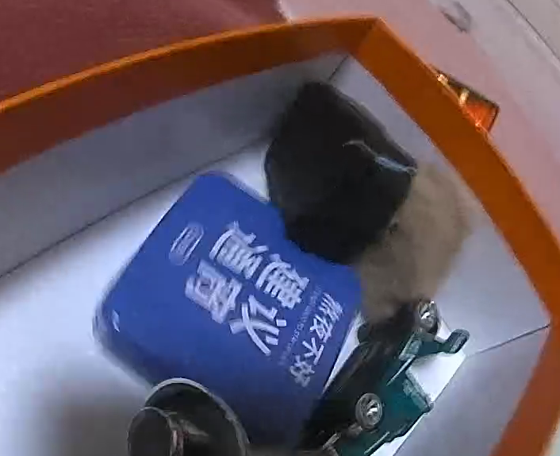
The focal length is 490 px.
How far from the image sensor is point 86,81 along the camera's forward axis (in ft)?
0.297

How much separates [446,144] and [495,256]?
0.039 meters

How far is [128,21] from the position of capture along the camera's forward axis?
14.3 centimetres

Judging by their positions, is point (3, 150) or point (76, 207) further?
point (76, 207)

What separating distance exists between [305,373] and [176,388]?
0.125ft

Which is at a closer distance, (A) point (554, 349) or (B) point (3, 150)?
(B) point (3, 150)

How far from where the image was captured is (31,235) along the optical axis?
11.5 cm

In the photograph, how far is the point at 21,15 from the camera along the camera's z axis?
0.126m

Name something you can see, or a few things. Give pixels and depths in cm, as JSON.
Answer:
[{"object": "blue tin", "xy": [228, 309], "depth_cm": 12.6}, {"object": "black pouch", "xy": [331, 174], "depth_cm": 13.0}, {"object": "orange box", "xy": [56, 91], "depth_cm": 8.6}, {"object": "green toy car", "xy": [387, 380], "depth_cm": 13.3}]

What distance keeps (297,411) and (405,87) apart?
4.23 inches

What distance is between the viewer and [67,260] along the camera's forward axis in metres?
0.133

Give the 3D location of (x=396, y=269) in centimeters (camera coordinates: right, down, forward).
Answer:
(3.6, 1.1, 14.6)

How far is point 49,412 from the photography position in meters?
0.111

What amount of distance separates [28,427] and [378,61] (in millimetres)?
155

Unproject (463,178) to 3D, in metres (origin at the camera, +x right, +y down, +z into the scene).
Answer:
(0.060, -0.019, 0.153)

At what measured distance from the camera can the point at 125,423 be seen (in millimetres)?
118

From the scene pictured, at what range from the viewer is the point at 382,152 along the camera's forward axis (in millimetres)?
131
